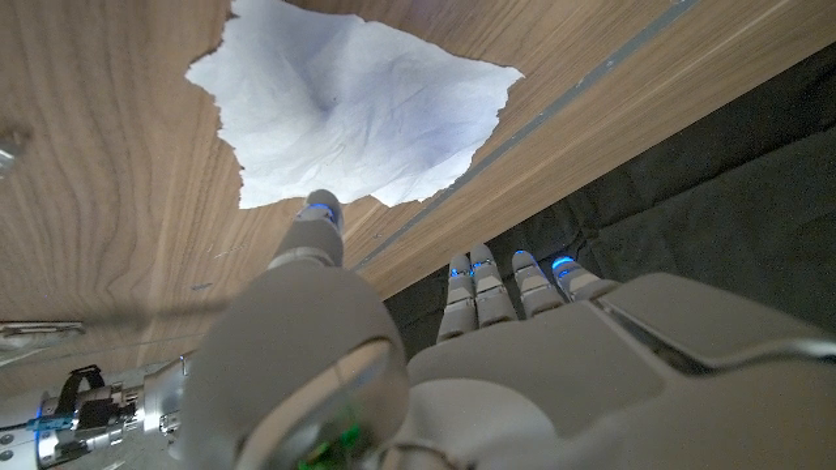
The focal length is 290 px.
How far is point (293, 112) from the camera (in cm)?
18.3
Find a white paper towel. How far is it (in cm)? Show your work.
Position in the image: (353, 107)
Edges: (216, 104), (504, 104)
Size in the image = 504 - 216 = 288 px
True size ≈ 19.9 cm
Depth = focal length × true size / size in the image = 290 × 19.9 / 288 = 20.0 cm
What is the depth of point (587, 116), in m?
0.295
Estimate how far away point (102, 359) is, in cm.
52.2
